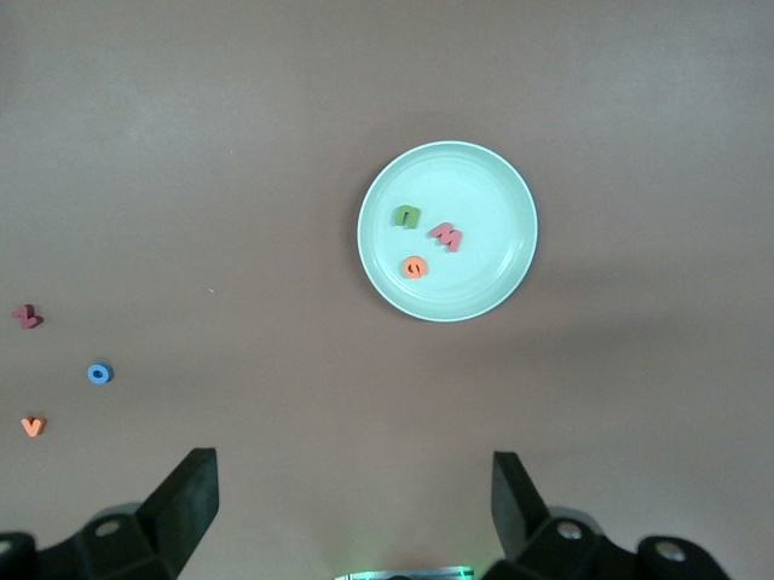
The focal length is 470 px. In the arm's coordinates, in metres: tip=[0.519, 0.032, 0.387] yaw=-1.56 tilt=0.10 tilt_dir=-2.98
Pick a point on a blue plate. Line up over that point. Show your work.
Blue plate: at (461, 186)
Spot straight below the gripper: (371, 276)
Gap right in the image ≈ 0.101 m
Gap up in the image ≈ 0.096 m
Image right, in the arm's axes = (cos(yaw), sin(yaw)) = (cos(-1.56), sin(-1.56)) = (0.011, -1.000)
Image up, in the arm's axes = (-sin(yaw), cos(yaw)) = (1.000, 0.011)
Move = gap right · image right + gap up · image up = 0.101 · (0.011, -1.000) + 0.096 · (1.000, 0.011) = (0.097, -0.100) m
New position = tip + move = (0.519, 0.032) + (0.097, -0.100) = (0.616, -0.068) m
Length of the move = √(0.097² + (-0.100)²) = 0.139 m
Lined up before moving (within 0.02 m)? 0.139 ≥ 0.02, so no
